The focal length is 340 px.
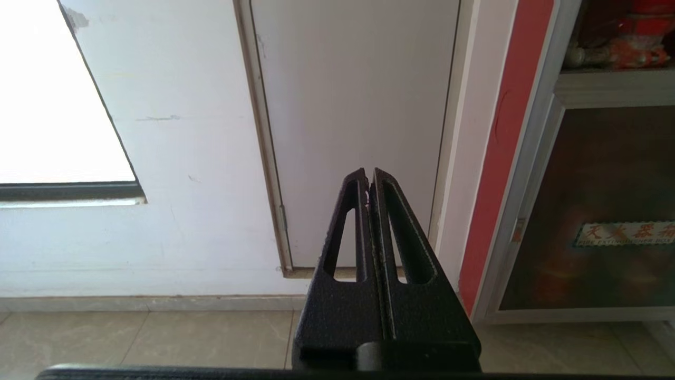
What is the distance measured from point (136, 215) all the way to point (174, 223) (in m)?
0.138

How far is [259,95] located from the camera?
977 mm

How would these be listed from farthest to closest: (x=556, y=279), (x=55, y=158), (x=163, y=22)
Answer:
1. (x=55, y=158)
2. (x=556, y=279)
3. (x=163, y=22)

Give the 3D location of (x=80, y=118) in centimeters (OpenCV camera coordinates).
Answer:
(-84.8, -24.7, 110.2)

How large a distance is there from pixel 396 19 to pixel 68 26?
84.0cm

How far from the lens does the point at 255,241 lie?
1262mm

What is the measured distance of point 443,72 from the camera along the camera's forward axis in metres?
0.923

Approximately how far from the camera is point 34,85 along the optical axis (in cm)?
104.8

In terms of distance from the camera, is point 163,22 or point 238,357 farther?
point 238,357

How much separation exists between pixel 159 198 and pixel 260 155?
16.32 inches

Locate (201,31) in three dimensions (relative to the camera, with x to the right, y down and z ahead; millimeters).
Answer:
(-354, -413, 863)

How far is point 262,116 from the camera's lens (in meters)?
1.012

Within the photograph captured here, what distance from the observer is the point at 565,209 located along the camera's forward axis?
889 millimetres

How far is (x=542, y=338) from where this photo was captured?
123.1cm

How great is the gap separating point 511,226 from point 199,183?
0.956 metres

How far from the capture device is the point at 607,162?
0.807 meters

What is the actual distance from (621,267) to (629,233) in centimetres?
14.2

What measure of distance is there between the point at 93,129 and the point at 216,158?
0.450 meters

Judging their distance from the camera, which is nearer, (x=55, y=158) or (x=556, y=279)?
(x=556, y=279)

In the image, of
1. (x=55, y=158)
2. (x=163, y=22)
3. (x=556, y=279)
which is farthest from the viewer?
(x=55, y=158)

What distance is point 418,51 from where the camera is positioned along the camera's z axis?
2.941ft

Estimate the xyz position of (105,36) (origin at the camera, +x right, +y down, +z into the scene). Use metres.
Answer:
(-0.610, -0.410, 0.878)
